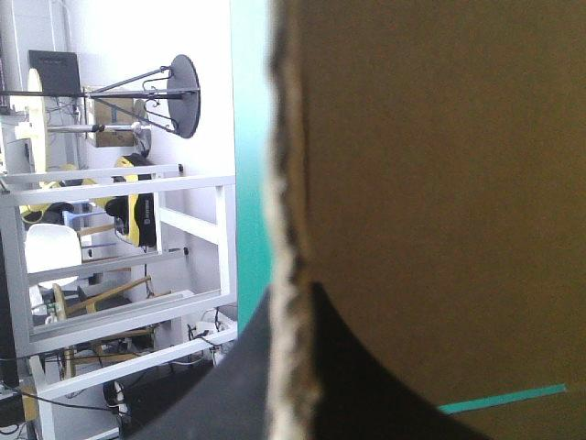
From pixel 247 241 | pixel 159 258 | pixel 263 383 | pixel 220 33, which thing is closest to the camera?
pixel 263 383

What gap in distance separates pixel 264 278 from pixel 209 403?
1.463 ft

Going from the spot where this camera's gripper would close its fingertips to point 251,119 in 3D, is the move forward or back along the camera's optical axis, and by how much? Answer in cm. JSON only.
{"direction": "forward", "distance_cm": 37.1}

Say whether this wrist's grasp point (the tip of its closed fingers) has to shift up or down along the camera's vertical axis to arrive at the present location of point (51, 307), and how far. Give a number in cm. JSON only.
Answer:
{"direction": "down", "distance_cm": 62.8}

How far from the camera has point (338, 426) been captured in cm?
6.0

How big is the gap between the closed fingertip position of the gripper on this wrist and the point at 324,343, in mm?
35

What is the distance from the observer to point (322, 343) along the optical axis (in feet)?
0.281

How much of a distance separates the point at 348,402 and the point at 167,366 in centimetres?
215.3

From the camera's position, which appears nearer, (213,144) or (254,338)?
(254,338)

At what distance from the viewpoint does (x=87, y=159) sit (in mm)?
3810

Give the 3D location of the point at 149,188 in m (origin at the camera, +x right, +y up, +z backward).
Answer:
(-0.559, 0.036, -1.821)

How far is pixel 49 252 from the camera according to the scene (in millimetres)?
2840

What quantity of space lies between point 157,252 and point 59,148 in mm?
1454

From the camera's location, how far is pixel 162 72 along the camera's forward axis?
2583mm

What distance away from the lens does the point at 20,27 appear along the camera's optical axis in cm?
362.3

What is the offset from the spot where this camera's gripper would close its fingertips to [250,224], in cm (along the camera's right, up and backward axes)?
(-4.6, 0.1, -40.1)

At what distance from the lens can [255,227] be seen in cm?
51.2

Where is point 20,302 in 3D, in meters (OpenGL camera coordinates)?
(-0.913, -0.359, -1.556)

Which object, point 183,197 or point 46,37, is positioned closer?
point 183,197

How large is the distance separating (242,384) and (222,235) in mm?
1883

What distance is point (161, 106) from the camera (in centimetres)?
269.0

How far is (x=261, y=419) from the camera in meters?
0.062

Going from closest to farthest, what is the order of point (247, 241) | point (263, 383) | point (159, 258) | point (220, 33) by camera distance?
point (263, 383) → point (247, 241) → point (220, 33) → point (159, 258)

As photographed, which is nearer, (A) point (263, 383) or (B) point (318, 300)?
(A) point (263, 383)

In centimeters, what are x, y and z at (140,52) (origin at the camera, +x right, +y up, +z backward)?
(-92.7, 90.3, -284.6)

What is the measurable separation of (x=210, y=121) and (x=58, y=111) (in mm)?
1679

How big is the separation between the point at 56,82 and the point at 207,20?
87.40 inches
